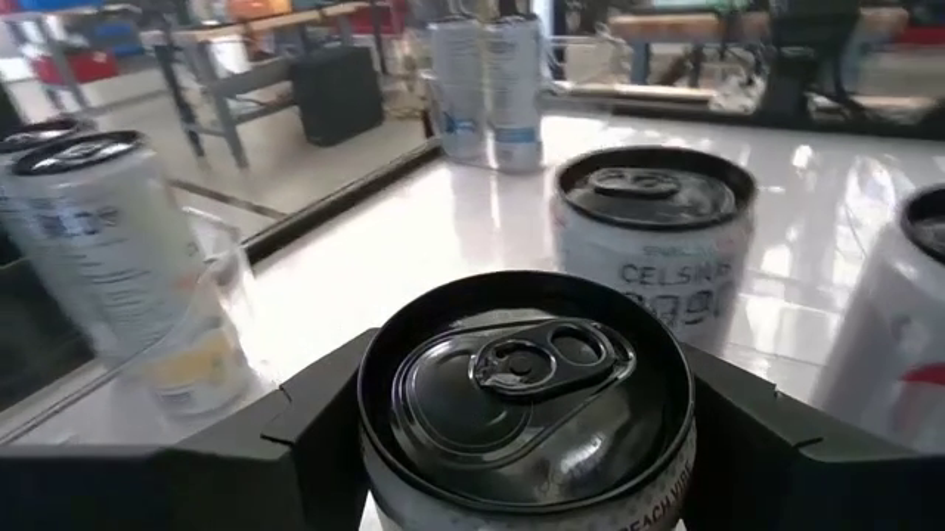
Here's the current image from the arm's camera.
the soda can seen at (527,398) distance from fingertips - 4 centimetres
